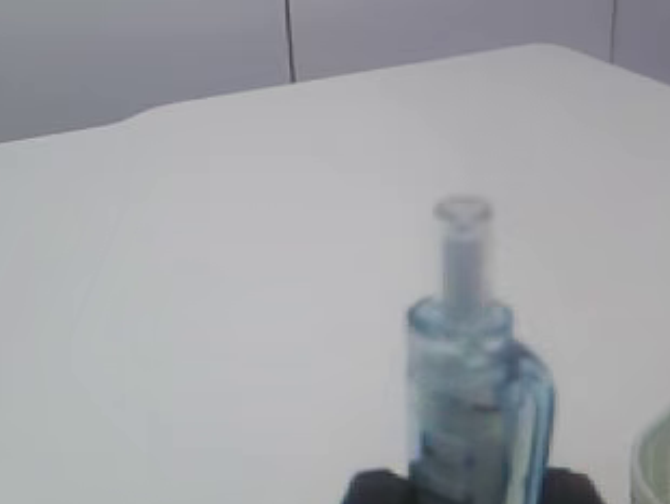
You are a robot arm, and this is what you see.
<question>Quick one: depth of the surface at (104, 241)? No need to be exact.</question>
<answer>658mm</answer>
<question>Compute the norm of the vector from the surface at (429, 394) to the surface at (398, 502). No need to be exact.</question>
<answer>12mm</answer>
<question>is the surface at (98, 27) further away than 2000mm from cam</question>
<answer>no</answer>
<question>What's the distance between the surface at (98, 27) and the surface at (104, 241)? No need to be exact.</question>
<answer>352mm</answer>
